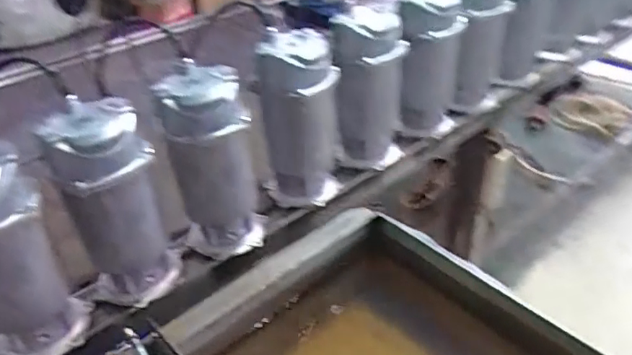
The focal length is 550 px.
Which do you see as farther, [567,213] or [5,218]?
[567,213]

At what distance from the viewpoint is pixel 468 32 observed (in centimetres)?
106.4

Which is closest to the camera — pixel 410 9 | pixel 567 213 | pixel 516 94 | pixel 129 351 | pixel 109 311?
pixel 129 351

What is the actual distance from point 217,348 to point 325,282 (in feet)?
0.842

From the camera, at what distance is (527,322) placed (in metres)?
0.843

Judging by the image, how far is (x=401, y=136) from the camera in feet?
3.982

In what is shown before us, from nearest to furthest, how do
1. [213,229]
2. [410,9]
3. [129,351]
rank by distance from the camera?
[129,351] → [213,229] → [410,9]

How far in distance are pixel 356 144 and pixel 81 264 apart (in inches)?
22.05

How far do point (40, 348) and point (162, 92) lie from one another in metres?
0.401

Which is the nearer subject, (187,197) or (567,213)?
(187,197)

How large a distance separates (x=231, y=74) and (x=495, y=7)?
2.126ft

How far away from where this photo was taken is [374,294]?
1033mm

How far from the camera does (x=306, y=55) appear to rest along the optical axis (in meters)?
0.906

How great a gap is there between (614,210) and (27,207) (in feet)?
6.602

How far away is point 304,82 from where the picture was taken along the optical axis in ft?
2.969

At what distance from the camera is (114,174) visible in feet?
2.310

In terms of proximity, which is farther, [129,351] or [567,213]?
[567,213]

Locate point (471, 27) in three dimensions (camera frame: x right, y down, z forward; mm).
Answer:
(297, -286, 1047)

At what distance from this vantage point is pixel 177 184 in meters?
0.869

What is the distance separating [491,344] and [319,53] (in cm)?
56.8

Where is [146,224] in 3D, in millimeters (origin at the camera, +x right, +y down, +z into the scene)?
(-229, 63, 743)

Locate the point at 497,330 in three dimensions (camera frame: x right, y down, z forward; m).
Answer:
(0.300, 0.254, 0.908)

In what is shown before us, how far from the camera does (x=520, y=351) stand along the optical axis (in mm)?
889
